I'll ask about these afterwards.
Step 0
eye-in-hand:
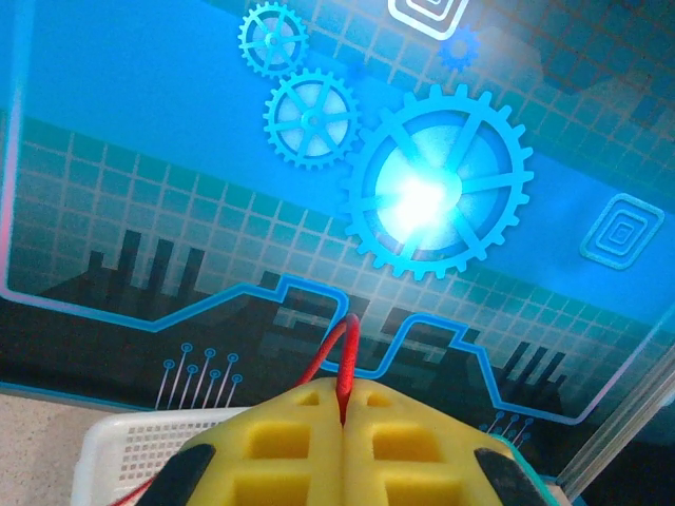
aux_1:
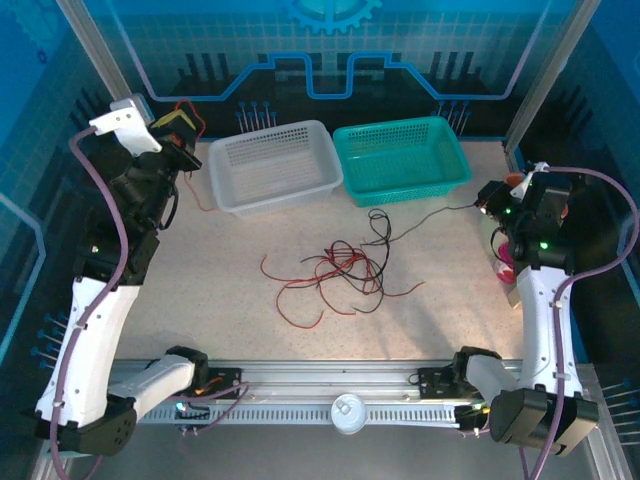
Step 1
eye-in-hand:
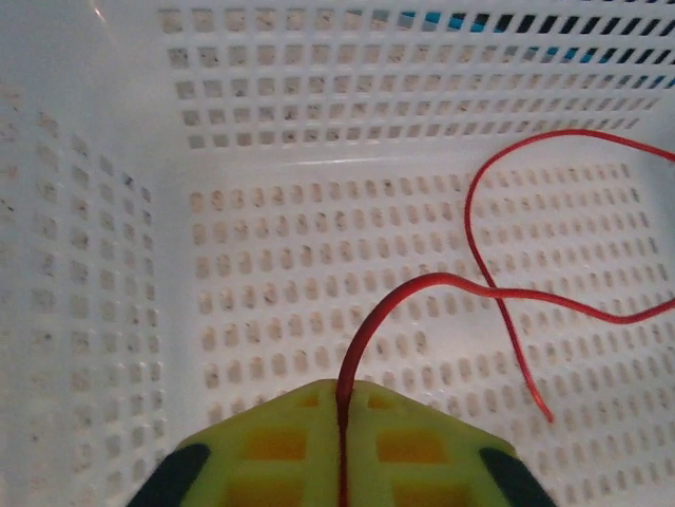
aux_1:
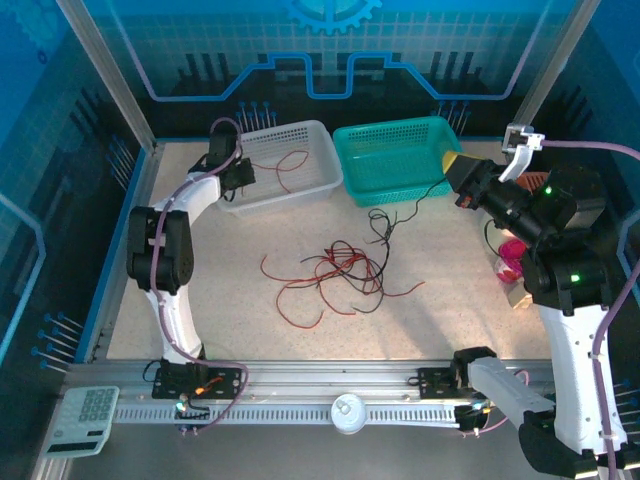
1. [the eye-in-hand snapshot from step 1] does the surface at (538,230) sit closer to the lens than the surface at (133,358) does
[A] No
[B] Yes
[A]
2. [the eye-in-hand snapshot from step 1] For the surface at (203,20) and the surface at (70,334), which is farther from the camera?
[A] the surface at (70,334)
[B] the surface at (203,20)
[B]
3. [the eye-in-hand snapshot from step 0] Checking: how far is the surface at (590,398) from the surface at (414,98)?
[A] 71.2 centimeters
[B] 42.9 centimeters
[A]
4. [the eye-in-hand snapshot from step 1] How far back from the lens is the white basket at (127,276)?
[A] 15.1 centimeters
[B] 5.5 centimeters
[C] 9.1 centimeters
[A]
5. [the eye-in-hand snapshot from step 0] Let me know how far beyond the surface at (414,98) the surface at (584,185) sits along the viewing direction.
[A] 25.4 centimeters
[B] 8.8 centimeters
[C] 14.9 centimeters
[B]
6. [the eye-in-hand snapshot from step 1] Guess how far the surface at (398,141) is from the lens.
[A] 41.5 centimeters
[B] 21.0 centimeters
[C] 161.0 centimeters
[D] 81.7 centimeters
[B]
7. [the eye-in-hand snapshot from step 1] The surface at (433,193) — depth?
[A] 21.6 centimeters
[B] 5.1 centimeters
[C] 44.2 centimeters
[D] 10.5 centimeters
[A]
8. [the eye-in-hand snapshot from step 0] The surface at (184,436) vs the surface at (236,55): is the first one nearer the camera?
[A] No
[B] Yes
[A]
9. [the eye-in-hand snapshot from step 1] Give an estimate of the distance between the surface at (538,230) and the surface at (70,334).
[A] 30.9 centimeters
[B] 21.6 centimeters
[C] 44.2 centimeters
[B]
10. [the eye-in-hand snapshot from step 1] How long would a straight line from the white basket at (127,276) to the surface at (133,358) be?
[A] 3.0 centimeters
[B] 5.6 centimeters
[A]
